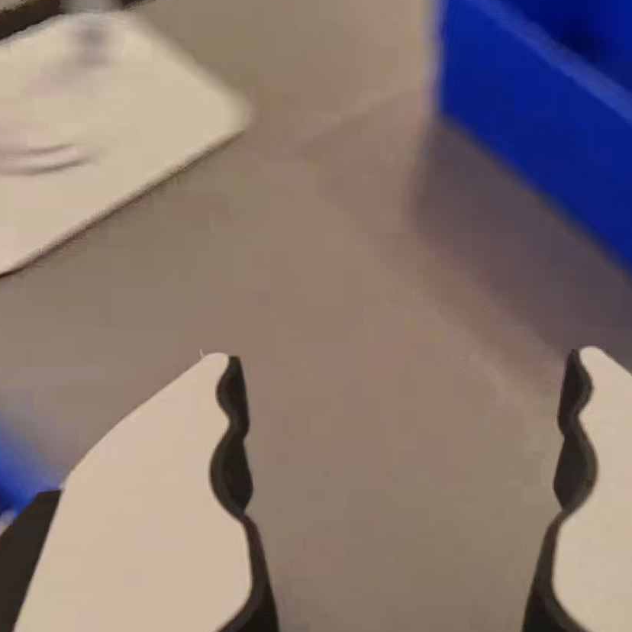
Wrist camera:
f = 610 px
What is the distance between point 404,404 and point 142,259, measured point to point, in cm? 18.5 centimetres
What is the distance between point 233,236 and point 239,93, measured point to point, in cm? 13.4 centimetres
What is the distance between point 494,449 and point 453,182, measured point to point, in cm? 20.5 centimetres
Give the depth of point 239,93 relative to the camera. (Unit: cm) 49.3 centimetres
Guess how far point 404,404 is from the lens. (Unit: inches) 13.6 inches
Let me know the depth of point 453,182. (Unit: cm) 44.6 centimetres
